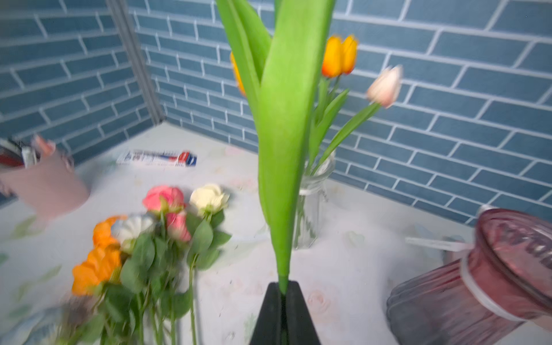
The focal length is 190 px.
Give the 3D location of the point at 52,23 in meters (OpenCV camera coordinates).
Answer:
(-0.523, -0.335, 0.449)

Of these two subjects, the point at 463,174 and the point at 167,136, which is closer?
the point at 463,174

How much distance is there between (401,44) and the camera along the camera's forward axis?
1.182ft

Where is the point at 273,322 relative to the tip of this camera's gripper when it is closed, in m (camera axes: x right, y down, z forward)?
(-0.003, -0.003, -0.027)

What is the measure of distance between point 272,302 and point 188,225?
0.36m

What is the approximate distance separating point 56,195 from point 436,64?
2.556ft

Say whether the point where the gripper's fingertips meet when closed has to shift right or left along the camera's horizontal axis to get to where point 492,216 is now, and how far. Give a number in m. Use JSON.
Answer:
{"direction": "right", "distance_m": 0.211}

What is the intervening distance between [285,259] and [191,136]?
696 mm

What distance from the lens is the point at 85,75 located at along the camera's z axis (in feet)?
1.73

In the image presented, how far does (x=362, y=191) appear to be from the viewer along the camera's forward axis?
0.54 m

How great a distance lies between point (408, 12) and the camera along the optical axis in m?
0.33

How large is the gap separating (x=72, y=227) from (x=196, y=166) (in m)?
0.28

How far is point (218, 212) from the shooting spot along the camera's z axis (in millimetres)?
452

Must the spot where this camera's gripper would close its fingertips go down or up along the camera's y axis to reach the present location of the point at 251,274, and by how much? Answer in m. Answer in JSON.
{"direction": "down", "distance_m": 0.117}

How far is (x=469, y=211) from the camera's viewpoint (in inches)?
18.72

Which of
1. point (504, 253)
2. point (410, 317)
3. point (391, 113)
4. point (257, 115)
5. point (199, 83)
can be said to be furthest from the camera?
point (199, 83)

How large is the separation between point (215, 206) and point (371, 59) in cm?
43.2

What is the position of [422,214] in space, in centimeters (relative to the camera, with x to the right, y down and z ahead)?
(36.1, 8.4, 48.5)

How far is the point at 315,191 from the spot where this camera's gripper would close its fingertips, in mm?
222

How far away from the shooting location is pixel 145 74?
648 millimetres

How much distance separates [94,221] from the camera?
0.41 meters

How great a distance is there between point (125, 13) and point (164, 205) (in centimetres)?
56.2

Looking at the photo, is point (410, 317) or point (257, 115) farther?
point (410, 317)

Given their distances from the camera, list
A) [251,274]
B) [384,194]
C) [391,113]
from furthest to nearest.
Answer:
[384,194] → [391,113] → [251,274]

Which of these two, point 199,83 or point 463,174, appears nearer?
point 463,174

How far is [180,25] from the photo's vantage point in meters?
0.52

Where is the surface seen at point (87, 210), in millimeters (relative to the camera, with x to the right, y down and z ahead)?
(-427, 66, 433)
